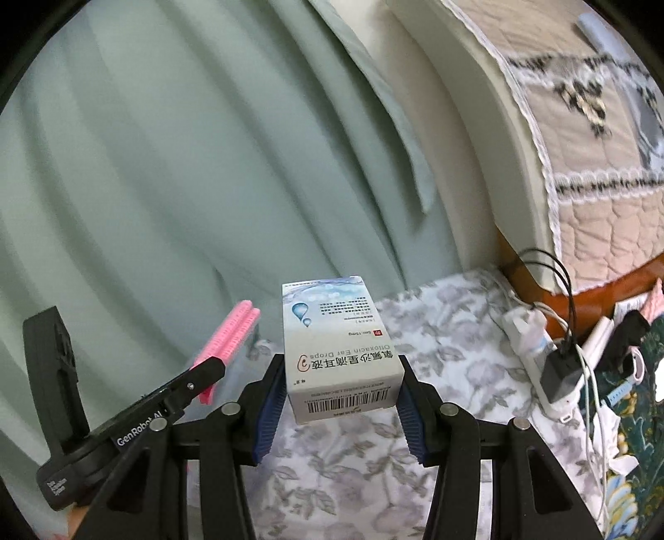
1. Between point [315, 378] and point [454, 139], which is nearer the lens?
point [315, 378]
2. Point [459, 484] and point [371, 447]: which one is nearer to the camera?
point [459, 484]
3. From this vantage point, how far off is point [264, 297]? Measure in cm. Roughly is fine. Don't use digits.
fifty-seven centimetres
